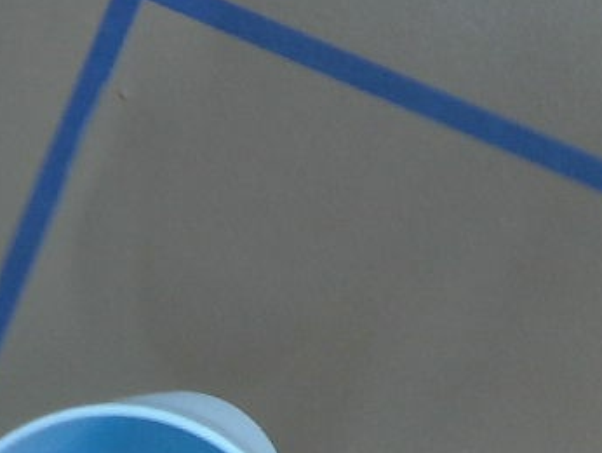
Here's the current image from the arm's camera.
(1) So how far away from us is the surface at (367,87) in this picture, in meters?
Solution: 0.269 meters.
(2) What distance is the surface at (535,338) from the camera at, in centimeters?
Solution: 27.6 centimeters.
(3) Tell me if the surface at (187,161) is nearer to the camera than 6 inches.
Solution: No.
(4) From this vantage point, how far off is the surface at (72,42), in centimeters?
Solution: 26.4 centimeters.
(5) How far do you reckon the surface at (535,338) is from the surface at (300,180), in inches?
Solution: 3.7 inches.
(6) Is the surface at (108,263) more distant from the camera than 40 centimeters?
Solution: No.
